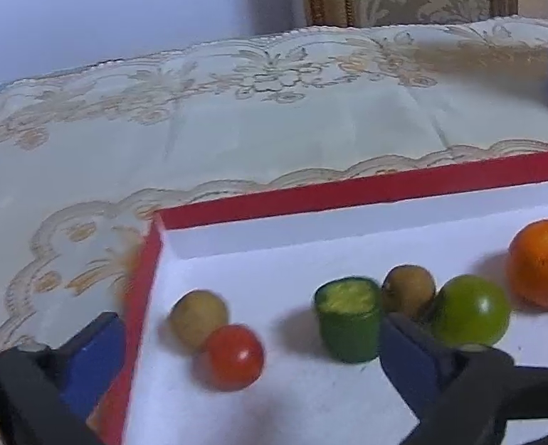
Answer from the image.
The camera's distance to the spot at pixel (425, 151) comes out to 35.7cm.
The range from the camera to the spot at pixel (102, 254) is 31.0cm.
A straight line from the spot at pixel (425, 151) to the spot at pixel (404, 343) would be 25.7cm long.
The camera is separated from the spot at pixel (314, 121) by 40.9cm.
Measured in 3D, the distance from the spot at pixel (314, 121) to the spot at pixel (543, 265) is 23.3cm.
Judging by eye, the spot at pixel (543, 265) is 21.8cm from the camera.
